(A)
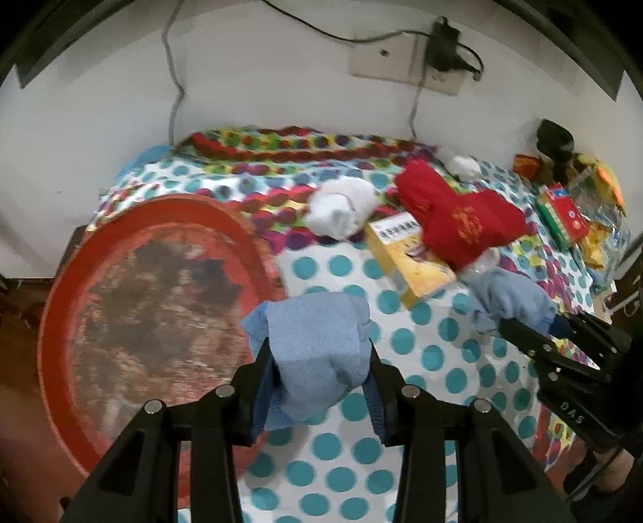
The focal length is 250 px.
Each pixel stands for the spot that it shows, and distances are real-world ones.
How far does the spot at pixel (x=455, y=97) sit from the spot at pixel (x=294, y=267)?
14 in.

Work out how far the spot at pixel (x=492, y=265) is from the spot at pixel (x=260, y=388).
10 in.

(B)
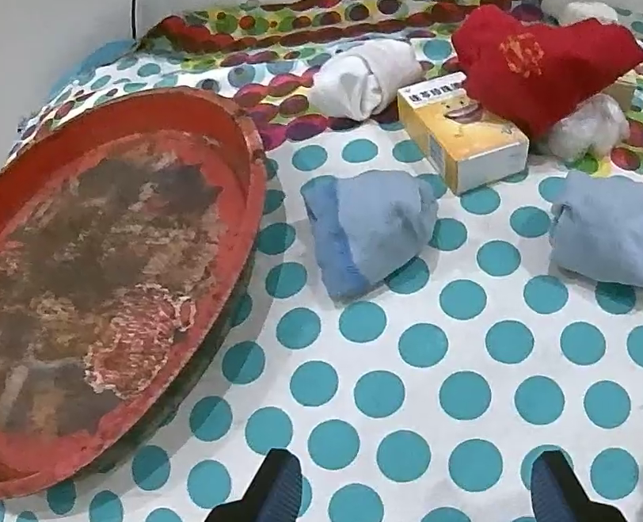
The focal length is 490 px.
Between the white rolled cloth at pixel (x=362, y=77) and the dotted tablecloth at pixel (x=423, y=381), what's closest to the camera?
The dotted tablecloth.

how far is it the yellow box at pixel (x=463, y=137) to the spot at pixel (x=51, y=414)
12 in.

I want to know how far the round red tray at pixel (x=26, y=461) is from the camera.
10 in.

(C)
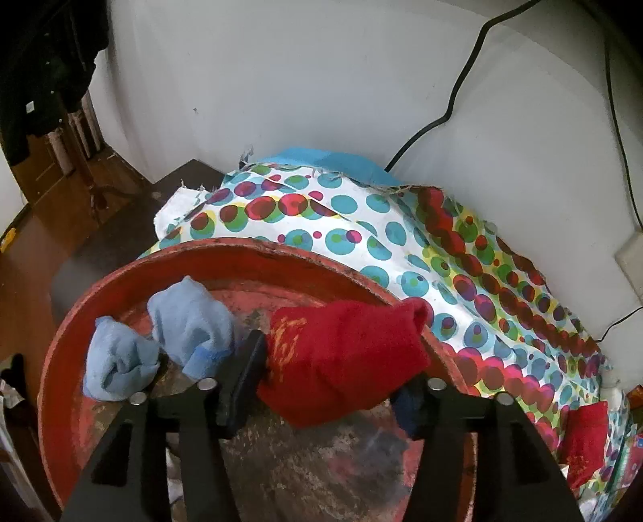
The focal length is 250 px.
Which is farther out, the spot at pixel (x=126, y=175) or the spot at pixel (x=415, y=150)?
The spot at pixel (x=126, y=175).

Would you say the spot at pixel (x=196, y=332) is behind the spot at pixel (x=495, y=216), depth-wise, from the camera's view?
No.

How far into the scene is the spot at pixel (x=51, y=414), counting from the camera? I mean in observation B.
10 in.

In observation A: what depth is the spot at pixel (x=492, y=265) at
9 in.

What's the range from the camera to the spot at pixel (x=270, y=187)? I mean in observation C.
9 in.

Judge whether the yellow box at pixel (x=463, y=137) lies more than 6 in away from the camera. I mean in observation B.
Yes.

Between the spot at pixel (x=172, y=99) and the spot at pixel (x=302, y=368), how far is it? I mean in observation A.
17 in.

